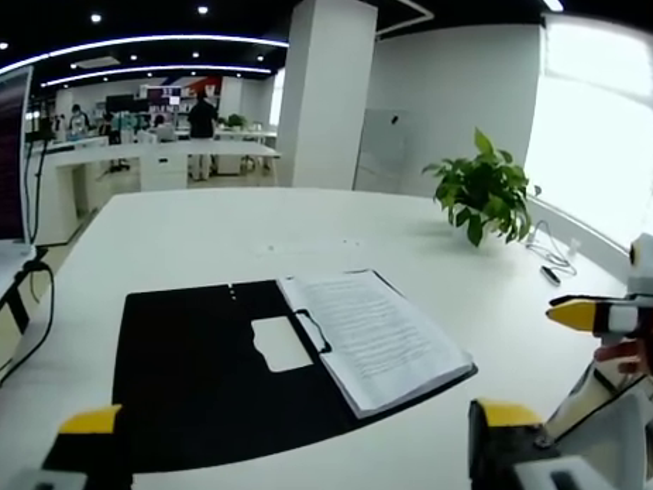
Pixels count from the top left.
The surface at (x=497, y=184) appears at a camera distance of 0.84 m.
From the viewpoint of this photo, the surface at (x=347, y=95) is 2.83 m away.
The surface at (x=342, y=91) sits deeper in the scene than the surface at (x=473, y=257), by 1.94 m.
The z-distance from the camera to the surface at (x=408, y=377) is 0.34 m.
